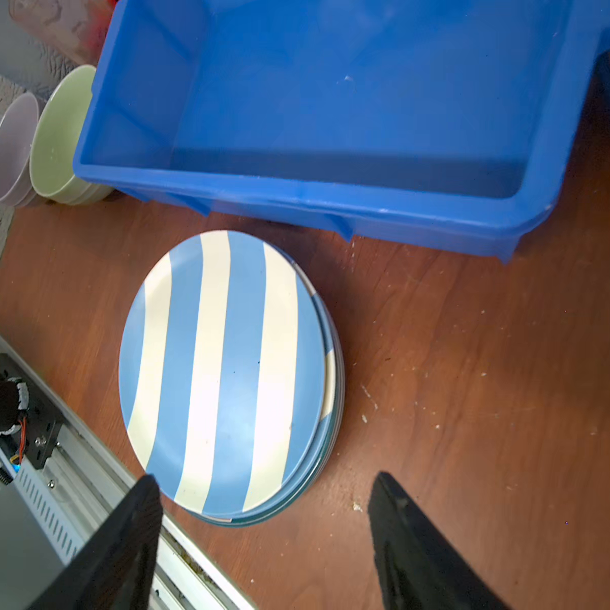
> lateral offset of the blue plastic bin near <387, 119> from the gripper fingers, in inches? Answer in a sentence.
Seen from the wrist camera, the blue plastic bin near <387, 119> is offset from the fingertips by 3.9 inches to the right.
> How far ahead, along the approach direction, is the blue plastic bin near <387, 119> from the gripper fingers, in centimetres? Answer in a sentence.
In the pointing direction, the distance still to close between the jaws and the blue plastic bin near <387, 119> is 23.2 centimetres.
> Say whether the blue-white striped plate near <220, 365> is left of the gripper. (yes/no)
Yes.
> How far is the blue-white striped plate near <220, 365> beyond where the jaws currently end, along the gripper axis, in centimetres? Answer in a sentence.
Ignoring sideways offset, the blue-white striped plate near <220, 365> is ahead of the fingertips along the gripper's pointing direction by 15.6 centimetres.
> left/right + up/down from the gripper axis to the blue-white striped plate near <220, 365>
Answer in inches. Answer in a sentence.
To line the gripper up with the blue-white striped plate near <220, 365> in its own frame, it should move 1.2 inches to the left and 3.1 inches down.
